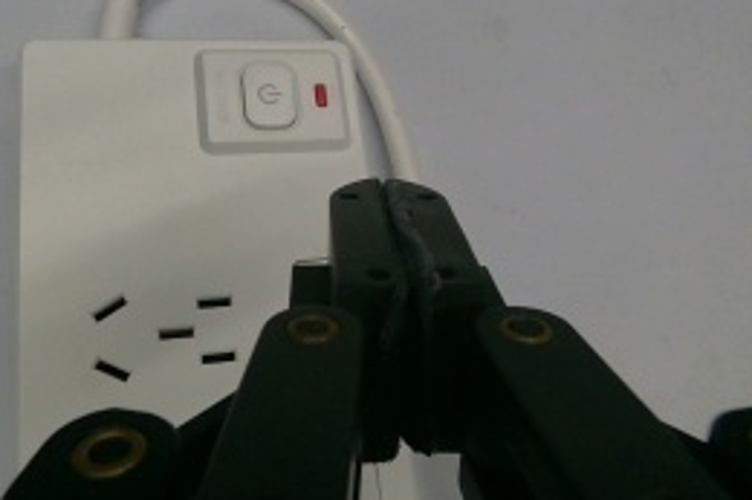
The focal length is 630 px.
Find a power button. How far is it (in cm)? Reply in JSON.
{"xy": [267, 82], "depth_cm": 16.4}
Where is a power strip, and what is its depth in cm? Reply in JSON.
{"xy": [195, 143], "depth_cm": 15.8}
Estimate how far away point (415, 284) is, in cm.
8.4
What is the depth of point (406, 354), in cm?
8.3
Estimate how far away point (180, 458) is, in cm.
6.1
